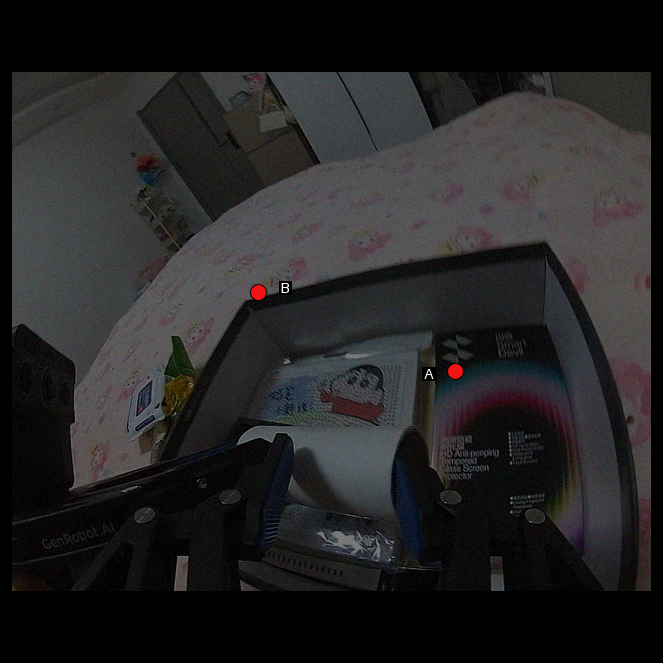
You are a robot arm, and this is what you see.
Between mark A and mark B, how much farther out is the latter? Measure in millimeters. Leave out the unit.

314

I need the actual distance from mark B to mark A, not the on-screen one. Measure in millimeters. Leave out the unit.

401

